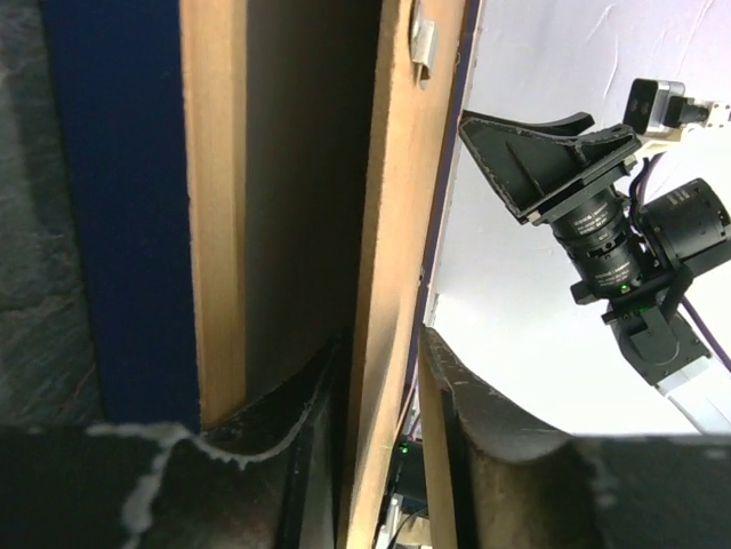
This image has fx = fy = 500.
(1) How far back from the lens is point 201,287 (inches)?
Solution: 2.8 in.
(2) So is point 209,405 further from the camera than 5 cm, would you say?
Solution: Yes.
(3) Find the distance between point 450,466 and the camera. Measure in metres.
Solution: 0.076 m.
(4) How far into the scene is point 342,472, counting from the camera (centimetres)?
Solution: 11.4 cm.
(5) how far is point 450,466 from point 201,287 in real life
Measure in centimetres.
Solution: 4.6 cm.
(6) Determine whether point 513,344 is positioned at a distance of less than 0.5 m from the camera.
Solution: No.
